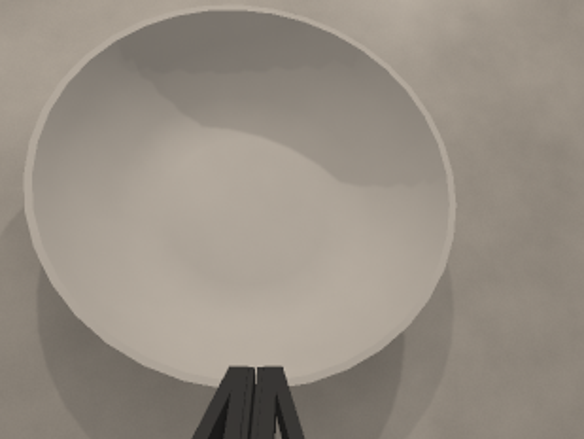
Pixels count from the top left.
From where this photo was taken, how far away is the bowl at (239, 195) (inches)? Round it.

11 in.

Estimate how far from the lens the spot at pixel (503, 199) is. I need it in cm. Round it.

30 cm.

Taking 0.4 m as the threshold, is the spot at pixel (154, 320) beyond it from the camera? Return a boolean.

False

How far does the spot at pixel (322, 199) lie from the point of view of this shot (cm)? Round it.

28 cm.

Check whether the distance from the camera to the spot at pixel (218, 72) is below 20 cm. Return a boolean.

False

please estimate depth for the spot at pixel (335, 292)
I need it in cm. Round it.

25 cm.

